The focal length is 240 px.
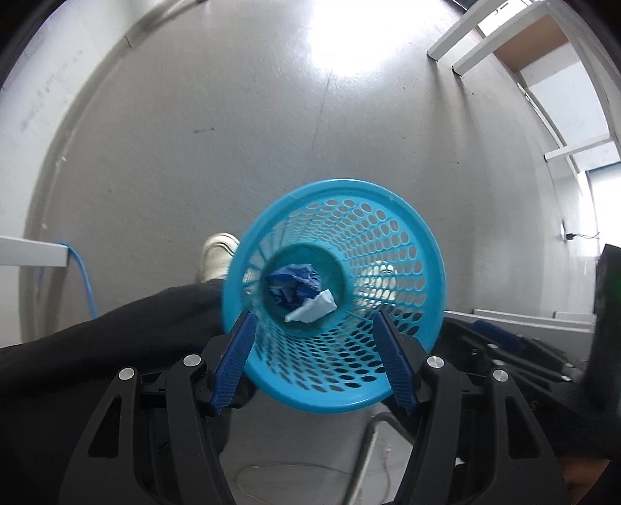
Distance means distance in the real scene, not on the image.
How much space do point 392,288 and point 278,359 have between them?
0.21m

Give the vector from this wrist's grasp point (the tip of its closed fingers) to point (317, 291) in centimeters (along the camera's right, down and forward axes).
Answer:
(0.7, 2.7, 28.7)

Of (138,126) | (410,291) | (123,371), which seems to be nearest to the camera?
(123,371)

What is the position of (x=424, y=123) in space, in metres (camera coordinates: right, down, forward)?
(0.348, -0.420, 0.609)

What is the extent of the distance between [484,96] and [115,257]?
1576 mm

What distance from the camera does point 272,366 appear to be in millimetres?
256

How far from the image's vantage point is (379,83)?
0.58 m

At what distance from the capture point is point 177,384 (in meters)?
0.06

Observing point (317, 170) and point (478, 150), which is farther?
point (478, 150)

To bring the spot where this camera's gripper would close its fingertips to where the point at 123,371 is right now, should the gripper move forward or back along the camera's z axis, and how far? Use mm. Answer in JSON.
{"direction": "back", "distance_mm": 69}

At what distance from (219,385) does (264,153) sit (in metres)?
0.50

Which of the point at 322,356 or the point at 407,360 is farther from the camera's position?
the point at 322,356

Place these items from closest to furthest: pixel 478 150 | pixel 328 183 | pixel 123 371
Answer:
pixel 123 371 → pixel 328 183 → pixel 478 150

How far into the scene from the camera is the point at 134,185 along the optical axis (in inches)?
15.88

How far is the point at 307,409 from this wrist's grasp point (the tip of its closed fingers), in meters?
0.16

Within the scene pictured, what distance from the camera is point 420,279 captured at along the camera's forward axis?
307 millimetres

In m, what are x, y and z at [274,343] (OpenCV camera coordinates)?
(-0.059, 0.129, 0.335)

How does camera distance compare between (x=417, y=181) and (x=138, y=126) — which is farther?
(x=417, y=181)

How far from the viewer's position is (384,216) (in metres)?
0.30

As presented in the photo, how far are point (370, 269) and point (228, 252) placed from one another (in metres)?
0.25

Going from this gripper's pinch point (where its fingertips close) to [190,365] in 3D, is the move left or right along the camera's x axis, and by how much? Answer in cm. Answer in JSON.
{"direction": "left", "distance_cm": 4.4}

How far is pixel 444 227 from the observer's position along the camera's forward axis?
1.957ft

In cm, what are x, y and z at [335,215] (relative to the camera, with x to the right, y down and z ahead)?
(3.1, -5.8, 33.1)

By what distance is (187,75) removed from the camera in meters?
0.44

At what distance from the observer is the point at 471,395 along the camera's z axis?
0.06 meters

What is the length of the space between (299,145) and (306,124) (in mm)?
65

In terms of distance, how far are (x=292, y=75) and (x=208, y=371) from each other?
68.8 cm
